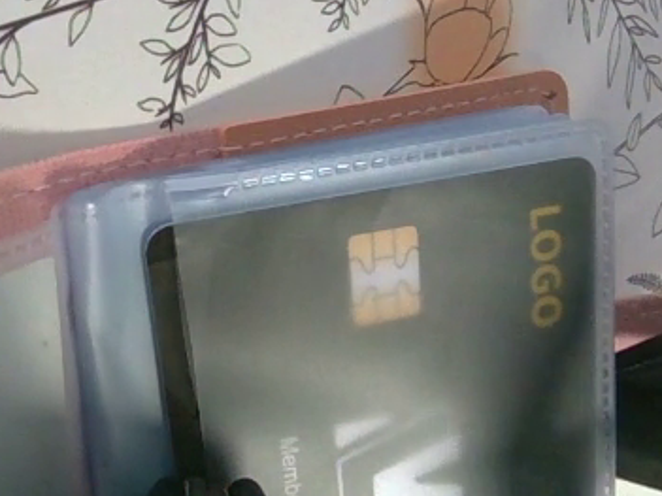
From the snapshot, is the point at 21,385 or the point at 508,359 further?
the point at 508,359

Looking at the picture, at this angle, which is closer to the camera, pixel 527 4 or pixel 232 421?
pixel 232 421

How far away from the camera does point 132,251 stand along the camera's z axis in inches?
3.30

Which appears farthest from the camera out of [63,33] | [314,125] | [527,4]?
[527,4]

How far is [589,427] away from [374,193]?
43 mm

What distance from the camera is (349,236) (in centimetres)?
9.2

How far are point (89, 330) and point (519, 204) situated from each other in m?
0.050

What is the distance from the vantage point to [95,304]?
0.273ft

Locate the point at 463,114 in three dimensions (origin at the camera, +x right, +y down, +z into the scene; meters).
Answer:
(0.017, -0.018, 0.114)

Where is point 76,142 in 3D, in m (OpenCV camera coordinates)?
(-0.027, -0.011, 0.083)

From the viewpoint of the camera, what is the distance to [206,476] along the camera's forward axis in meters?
0.093

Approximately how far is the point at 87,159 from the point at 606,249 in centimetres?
6.2

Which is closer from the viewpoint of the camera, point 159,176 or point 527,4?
point 159,176

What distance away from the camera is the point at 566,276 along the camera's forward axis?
0.102 metres

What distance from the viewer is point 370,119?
10.6 centimetres

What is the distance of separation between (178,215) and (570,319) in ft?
0.164

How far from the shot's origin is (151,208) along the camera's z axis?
8.4cm

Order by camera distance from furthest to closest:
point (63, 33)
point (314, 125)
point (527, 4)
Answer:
point (527, 4) → point (314, 125) → point (63, 33)

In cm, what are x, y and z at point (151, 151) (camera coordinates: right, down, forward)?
(-2.0, -1.1, 8.8)

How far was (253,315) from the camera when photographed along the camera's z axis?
3.54 inches

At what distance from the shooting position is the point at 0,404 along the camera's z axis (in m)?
0.081

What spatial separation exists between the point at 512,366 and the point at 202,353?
0.126ft

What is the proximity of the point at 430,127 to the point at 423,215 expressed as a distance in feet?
0.054
